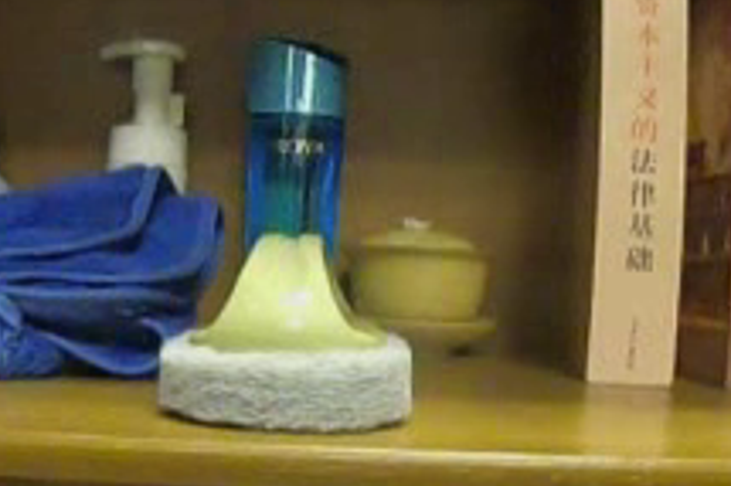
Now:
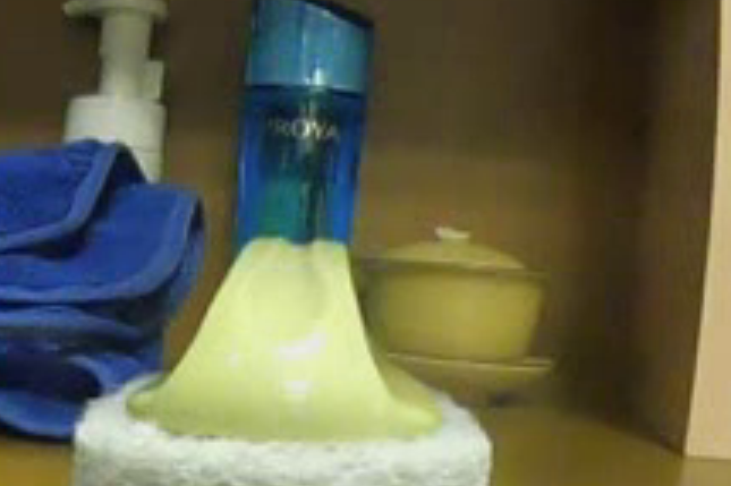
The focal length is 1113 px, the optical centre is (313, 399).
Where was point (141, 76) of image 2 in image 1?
[166, 107]
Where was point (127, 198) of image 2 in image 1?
[168, 207]
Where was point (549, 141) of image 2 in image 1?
[489, 143]
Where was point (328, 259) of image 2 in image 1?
[312, 247]
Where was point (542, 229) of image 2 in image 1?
[486, 215]
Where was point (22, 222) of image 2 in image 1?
[96, 228]
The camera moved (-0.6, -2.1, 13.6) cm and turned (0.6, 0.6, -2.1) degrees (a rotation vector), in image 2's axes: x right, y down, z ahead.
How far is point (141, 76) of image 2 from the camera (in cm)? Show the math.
Match in image 1: (166, 107)
Lens distortion: too large to triangulate
Depth ≈ 48.4 cm
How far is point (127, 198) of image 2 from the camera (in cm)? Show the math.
Match in image 1: (168, 207)
Lens distortion: too large to triangulate
Depth ≈ 36.7 cm
